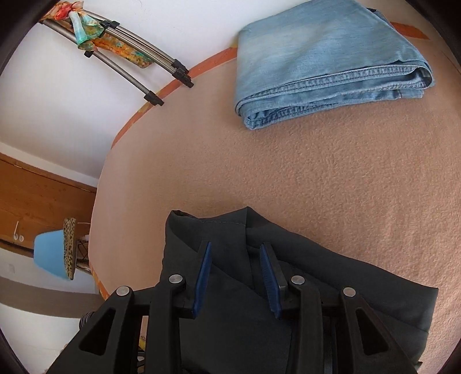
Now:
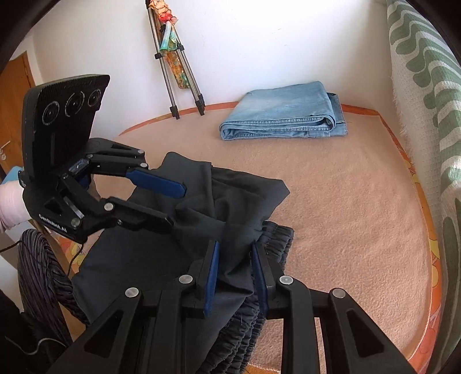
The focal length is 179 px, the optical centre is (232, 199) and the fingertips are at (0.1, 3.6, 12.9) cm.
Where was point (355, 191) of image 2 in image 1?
out of view
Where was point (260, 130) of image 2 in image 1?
[321, 99]
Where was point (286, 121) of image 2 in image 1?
[362, 75]
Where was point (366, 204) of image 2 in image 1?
out of view
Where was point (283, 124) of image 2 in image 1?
[358, 81]
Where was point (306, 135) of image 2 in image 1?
[397, 95]
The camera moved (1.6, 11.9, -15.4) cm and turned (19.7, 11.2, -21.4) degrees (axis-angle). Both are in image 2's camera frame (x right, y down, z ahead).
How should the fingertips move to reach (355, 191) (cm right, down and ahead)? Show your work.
In image 1: out of view, so can't triangulate
Depth by eye ~ 20.0 cm
Right of the camera ~ 16.6 cm
Down from the camera ~ -1.1 cm
Offset = (right, down, depth) - fingertips = (16.6, -1.1, 20.0) - (0.1, 3.6, 12.9) = (16.5, -4.7, 7.1) cm
Between the fingers? no
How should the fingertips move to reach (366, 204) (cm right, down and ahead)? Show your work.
In image 1: out of view, so can't triangulate
Depth by eye ~ 18.2 cm
Right of the camera ~ 17.3 cm
Down from the camera ~ 0.7 cm
Offset = (right, down, depth) - fingertips = (17.3, 0.7, 18.2) - (0.1, 3.6, 12.9) = (17.2, -2.9, 5.3) cm
Between the fingers? no
